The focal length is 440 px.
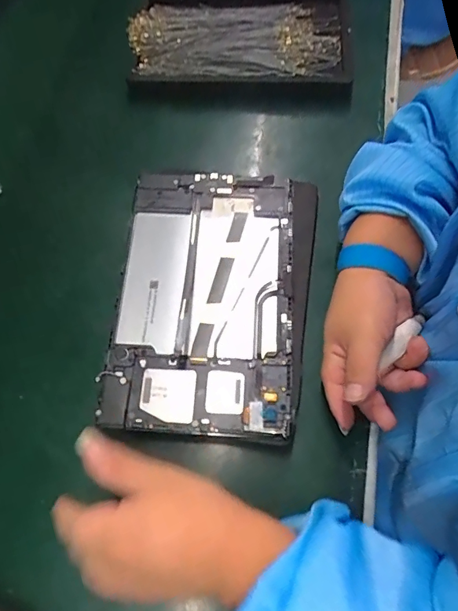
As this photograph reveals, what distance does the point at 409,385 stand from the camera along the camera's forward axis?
335mm

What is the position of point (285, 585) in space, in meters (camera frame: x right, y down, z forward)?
(0.028, 0.141, 0.216)

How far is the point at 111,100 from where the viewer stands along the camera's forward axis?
716mm

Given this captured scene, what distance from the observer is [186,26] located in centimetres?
48.6

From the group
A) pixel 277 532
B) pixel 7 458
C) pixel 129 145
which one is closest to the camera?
pixel 277 532

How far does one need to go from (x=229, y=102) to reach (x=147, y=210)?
15.8cm

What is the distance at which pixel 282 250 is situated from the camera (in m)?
0.392

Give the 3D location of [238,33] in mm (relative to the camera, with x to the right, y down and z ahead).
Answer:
(10, -293, 490)

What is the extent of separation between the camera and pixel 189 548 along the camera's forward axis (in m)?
0.239

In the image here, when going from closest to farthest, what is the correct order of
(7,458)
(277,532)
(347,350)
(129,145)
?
(277,532)
(347,350)
(7,458)
(129,145)

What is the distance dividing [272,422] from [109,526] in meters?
0.137

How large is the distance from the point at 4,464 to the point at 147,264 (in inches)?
8.39

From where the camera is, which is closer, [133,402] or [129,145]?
[133,402]

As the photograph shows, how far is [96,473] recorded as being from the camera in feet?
0.872

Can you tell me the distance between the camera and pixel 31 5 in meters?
0.623

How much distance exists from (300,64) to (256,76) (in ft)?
0.163

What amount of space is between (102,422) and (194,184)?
231 mm

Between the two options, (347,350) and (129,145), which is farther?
(129,145)

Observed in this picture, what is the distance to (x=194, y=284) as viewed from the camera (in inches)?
14.89

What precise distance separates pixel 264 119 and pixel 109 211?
0.202 metres

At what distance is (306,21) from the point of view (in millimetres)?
504

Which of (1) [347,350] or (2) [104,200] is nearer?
(1) [347,350]

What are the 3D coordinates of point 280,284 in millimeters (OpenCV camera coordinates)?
(44, -18, 378)
